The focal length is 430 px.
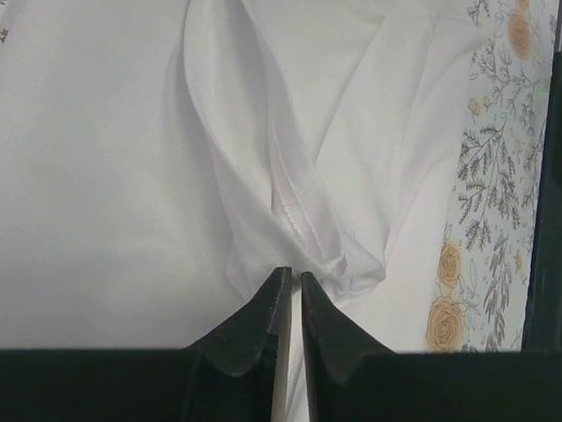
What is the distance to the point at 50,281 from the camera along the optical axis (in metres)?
0.145

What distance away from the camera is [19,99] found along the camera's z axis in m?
0.144

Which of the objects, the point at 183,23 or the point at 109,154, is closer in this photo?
the point at 109,154

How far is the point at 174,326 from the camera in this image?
168mm

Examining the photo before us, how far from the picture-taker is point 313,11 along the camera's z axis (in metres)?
0.214

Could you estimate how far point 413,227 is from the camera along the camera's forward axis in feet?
0.828

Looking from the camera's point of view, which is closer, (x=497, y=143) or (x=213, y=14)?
(x=213, y=14)

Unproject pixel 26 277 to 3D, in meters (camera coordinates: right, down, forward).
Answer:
(-0.084, 0.022, 0.141)

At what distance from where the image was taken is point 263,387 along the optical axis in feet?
0.278

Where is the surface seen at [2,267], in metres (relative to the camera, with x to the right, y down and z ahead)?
(-0.089, 0.018, 0.138)

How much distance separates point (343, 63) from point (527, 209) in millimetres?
228

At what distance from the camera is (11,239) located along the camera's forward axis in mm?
140

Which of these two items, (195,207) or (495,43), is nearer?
(195,207)

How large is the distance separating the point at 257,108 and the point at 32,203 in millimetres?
91

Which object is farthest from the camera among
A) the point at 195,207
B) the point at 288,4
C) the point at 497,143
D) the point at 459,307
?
the point at 497,143

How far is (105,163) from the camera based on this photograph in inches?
6.22

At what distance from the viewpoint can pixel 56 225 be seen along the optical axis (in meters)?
0.147

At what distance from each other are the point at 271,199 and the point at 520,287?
26.4cm

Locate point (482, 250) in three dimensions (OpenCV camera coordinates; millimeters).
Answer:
(147, 29, 302)

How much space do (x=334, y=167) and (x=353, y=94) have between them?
4.3cm

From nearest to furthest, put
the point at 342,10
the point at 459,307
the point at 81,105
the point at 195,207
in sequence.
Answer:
1. the point at 81,105
2. the point at 195,207
3. the point at 342,10
4. the point at 459,307

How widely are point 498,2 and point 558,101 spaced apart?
117mm

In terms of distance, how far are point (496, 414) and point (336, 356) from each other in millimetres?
45
